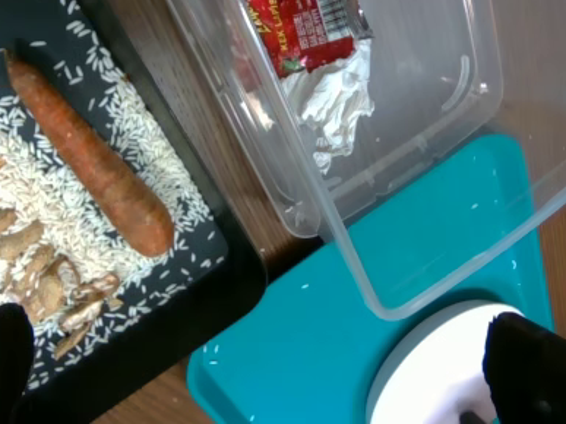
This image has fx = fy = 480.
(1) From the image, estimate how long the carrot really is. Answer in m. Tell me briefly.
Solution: Somewhere around 0.125 m.
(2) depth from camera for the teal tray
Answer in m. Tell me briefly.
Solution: Close to 0.365 m.
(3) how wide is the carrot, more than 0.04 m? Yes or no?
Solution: No
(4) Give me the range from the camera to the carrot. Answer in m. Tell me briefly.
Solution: The camera is 0.244 m from the carrot.
